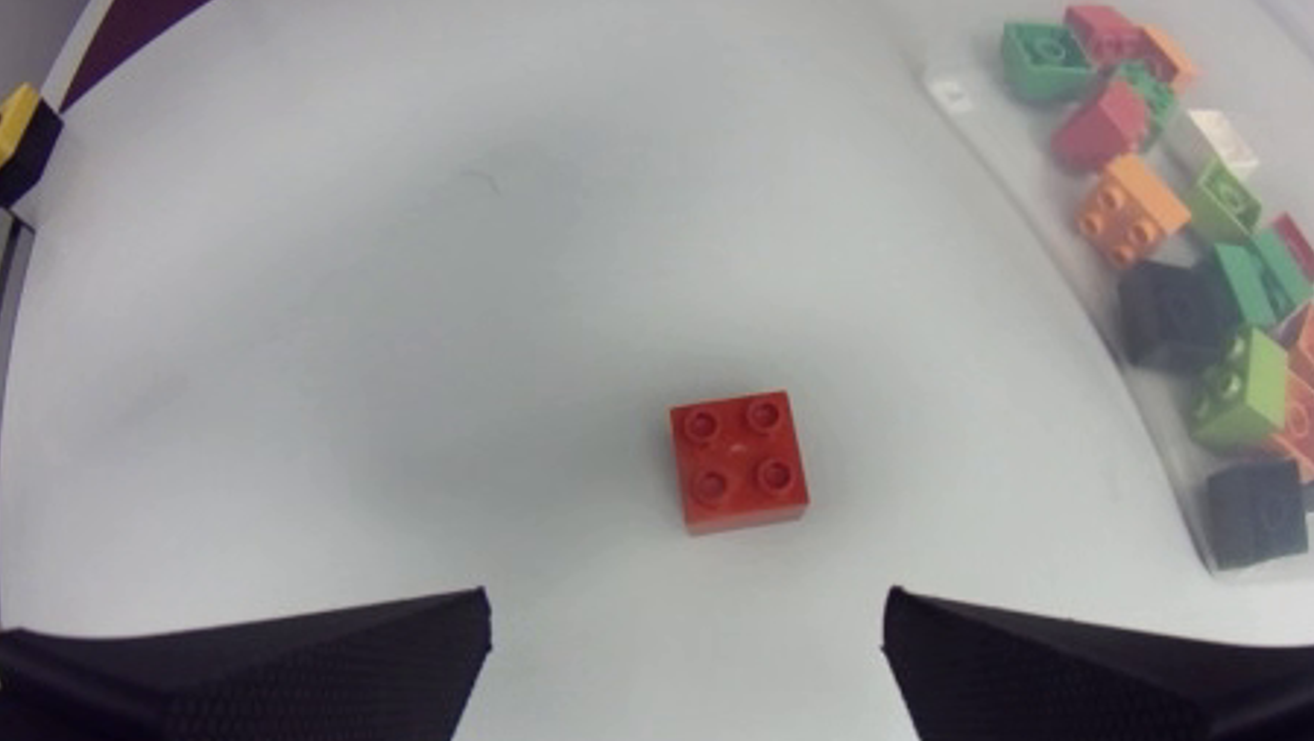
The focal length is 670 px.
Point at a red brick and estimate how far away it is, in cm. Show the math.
Position in the image: (744, 467)
Endpoints: (727, 399), (748, 526)
Span in the image = sqrt((748 - 727)**2 + (526 - 399)**2) = 129 px
Actual span ~ 3.3 cm
Distance = focal length * actual span / span in the image = 670 * 3.3 / 129 = 17.1 cm
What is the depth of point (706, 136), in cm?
23.0
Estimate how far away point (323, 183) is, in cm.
23.5
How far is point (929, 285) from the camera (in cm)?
20.6
